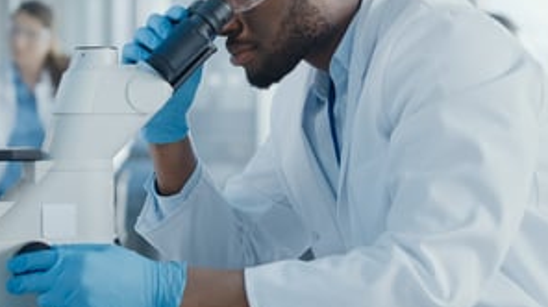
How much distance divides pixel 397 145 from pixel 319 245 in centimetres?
42

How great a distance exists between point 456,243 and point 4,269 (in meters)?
0.51

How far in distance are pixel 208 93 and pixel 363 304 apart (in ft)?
17.3

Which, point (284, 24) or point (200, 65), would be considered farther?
point (284, 24)

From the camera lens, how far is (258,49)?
5.38 feet

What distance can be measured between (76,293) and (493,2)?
4.96 m

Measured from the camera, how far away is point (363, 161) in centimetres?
151

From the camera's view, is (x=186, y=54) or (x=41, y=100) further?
(x=41, y=100)

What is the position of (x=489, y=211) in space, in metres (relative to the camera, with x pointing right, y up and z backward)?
(0.25, -0.07, -1.25)

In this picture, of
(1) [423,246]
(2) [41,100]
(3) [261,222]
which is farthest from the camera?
(2) [41,100]

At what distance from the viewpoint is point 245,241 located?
1.75 metres

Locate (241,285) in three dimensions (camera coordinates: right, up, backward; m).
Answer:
(-0.04, -0.15, -1.21)

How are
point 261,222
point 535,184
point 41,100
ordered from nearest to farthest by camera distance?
point 535,184, point 261,222, point 41,100

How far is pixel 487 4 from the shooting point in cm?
585

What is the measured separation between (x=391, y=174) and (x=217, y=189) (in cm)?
43

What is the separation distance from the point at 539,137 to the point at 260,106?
16.6 feet

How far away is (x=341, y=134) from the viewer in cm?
172

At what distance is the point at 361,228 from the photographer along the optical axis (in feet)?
5.01

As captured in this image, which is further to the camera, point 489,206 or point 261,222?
point 261,222

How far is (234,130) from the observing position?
643 cm

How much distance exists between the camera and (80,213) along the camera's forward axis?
49.2 inches

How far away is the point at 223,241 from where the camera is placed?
1698 mm

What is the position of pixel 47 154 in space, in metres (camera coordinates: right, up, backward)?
(-0.27, 0.00, -1.24)
